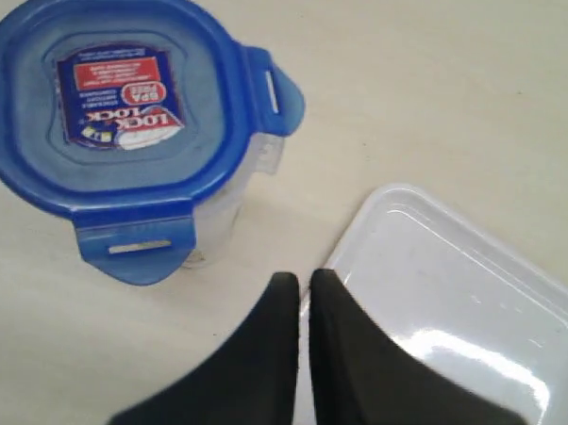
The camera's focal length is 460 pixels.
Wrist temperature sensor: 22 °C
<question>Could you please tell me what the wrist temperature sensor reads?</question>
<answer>The wrist temperature sensor reads 22 °C.</answer>
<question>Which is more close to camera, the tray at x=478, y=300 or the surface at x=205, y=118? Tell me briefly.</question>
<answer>The surface at x=205, y=118 is closer.</answer>
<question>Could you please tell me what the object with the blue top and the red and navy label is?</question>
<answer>It is a lidded plastic storage container.</answer>
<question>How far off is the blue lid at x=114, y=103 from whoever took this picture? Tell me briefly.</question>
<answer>About 143 mm.</answer>
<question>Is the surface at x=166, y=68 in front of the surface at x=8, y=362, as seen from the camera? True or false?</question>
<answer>True.</answer>
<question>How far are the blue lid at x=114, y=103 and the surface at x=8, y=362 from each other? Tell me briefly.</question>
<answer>I get 226 mm.</answer>
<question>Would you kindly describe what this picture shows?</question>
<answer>A clear plastic container with a blue clip-on lid sits on a pale surface near a white tray, with the dark tips of a gripper at the bottom of the view.</answer>
